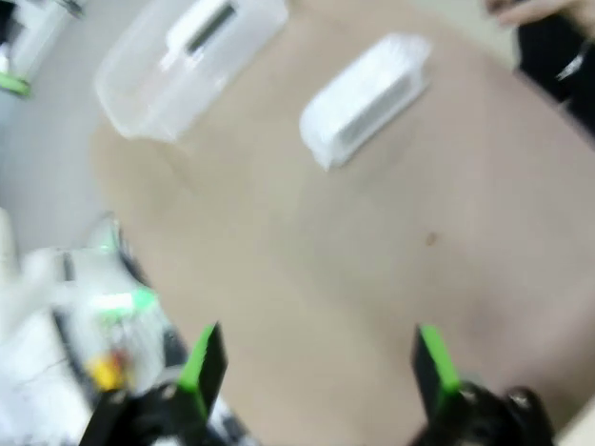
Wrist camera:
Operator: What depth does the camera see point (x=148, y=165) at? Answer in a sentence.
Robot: Seen from the camera, point (x=148, y=165) lies at a depth of 55.2 cm.
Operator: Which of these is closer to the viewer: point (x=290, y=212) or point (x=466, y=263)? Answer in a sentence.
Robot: Out of point (x=290, y=212) and point (x=466, y=263), closest to the camera is point (x=466, y=263).
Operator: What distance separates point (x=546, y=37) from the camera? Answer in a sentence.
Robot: Point (x=546, y=37) sits 35.5 cm from the camera.
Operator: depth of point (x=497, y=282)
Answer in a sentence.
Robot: The camera depth at point (x=497, y=282) is 33.8 cm.
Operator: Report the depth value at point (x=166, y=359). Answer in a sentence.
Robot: The distance from the camera to point (x=166, y=359) comes out to 65.2 cm.
